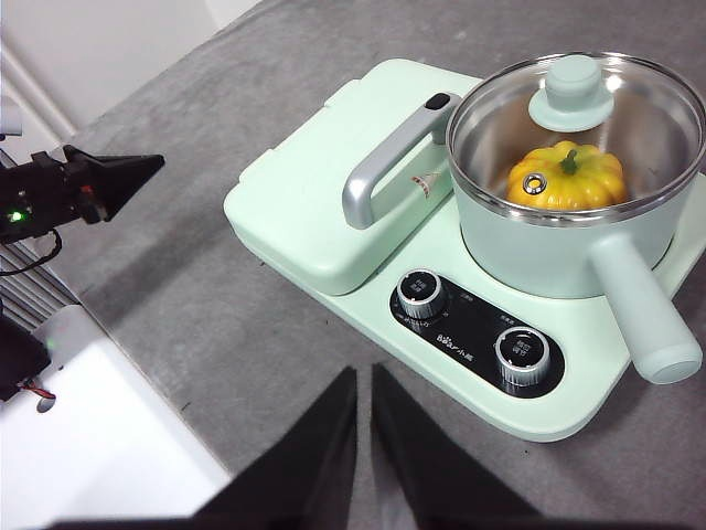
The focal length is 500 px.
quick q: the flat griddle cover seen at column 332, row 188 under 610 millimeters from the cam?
Yep.
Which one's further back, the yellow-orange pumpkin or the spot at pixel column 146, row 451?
The spot at pixel column 146, row 451.
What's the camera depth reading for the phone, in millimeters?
Not visible.
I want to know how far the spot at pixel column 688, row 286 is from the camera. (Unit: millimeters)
390 millimeters.
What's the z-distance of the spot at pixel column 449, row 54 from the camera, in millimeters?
665 millimeters.
